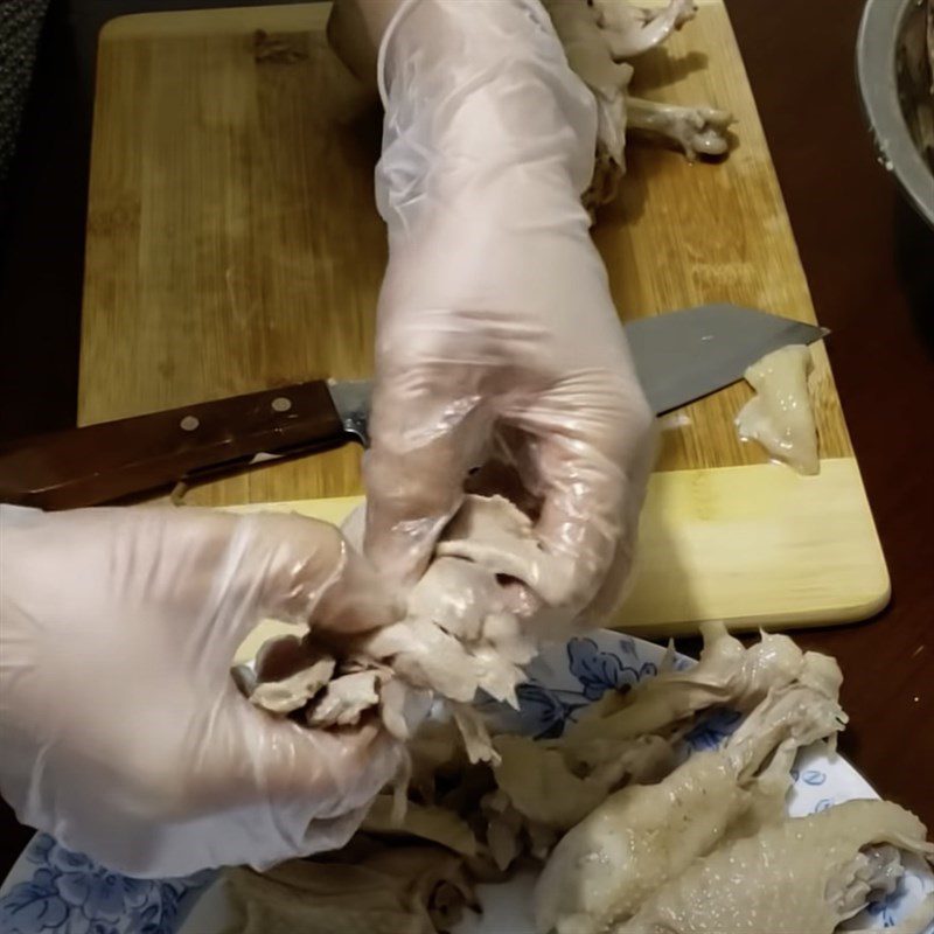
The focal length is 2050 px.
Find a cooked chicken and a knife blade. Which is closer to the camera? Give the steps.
Cooked chicken: at (427, 639), depth: about 67.6 cm
Knife blade: at (705, 348), depth: about 92.4 cm
Depths: 67.6 < 92.4
Closer to the camera: cooked chicken
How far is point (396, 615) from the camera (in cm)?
68.5
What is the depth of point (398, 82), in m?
0.833
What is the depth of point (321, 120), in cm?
103.2
